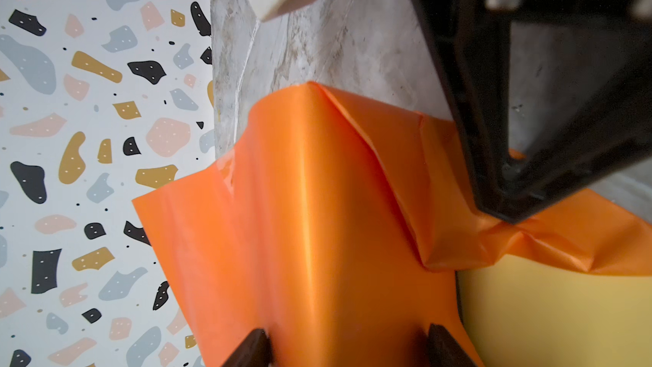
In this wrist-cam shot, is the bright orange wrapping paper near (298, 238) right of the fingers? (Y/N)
N.
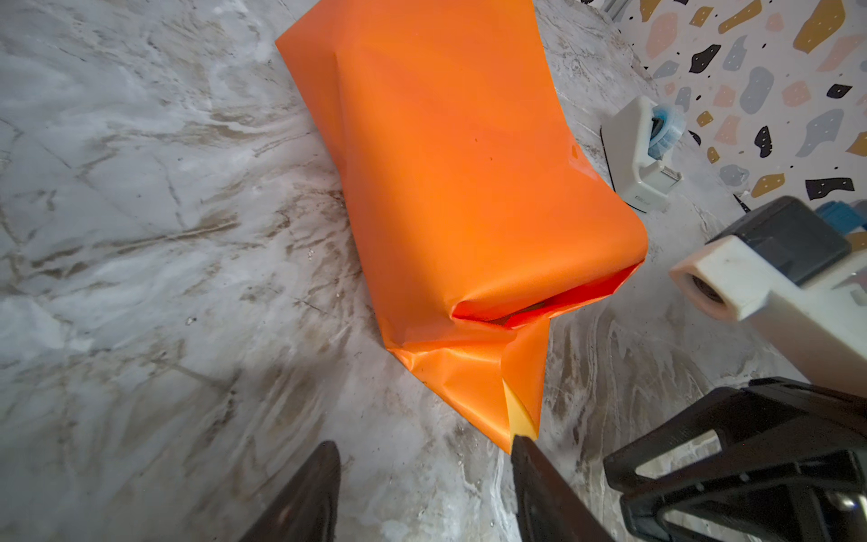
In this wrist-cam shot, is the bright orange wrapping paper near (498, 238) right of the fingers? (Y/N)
Y.
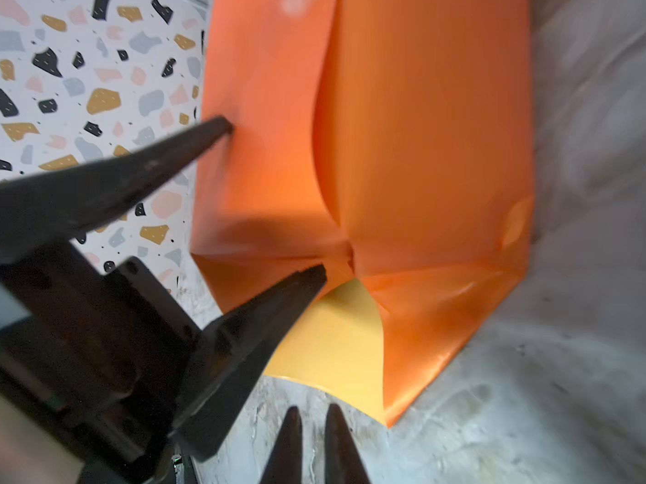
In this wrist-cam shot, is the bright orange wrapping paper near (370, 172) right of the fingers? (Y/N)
Y.
